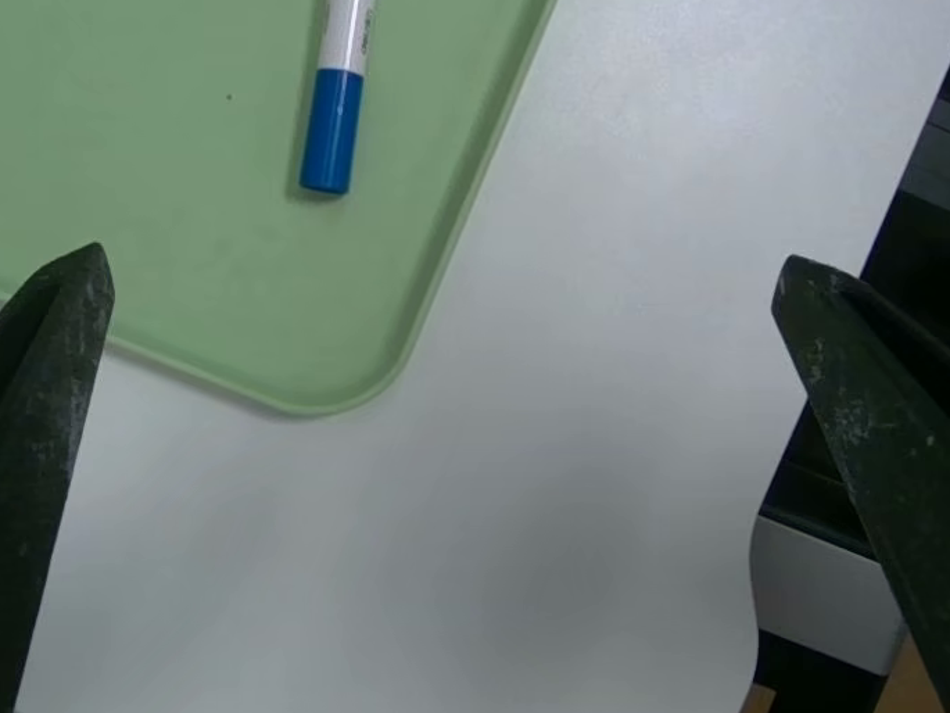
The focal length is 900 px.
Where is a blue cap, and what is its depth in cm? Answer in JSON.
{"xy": [334, 107], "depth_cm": 28.5}
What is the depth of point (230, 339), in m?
0.302
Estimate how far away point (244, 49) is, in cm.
29.6
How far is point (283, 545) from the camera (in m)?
0.309
